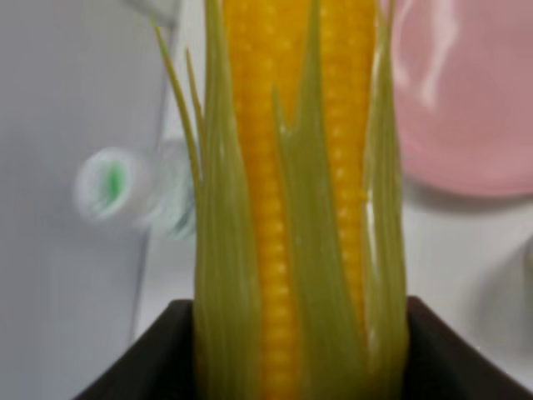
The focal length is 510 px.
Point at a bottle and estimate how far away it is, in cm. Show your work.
Position in the image: (127, 189)
Endpoints: (129, 150), (137, 229)
Span in pixels = √((137 − 129)² + (229 − 150)²) = 79 px
Physical span ≈ 5.2 cm
Distance = focal length × physical span / span in pixels = 510 × 5.2 / 79 = 33.6 cm
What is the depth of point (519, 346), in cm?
36.2
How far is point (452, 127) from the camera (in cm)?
40.5
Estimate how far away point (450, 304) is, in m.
0.386
